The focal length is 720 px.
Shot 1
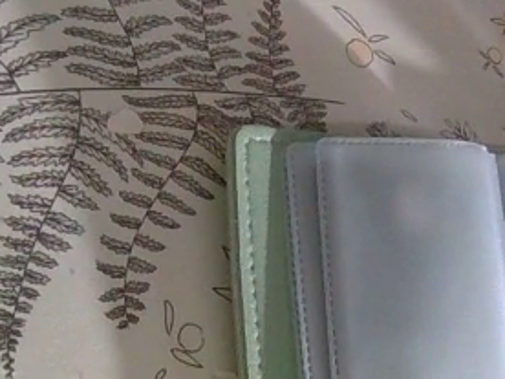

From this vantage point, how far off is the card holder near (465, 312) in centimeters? 16.6cm
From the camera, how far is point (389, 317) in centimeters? 15.7cm
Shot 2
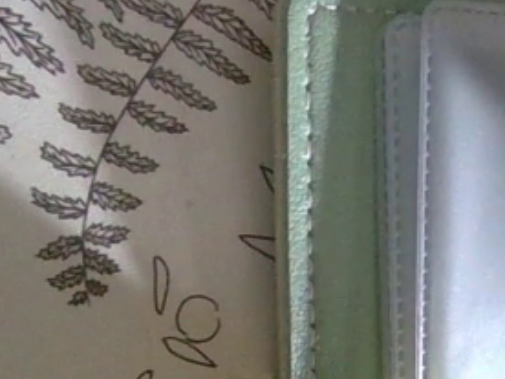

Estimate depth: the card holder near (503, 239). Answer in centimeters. 9.3cm
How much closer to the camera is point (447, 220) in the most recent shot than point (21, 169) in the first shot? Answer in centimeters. 5.2cm
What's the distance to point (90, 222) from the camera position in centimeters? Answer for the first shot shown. 14.6cm
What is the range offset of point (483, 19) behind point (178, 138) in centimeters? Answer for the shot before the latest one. 5.6cm
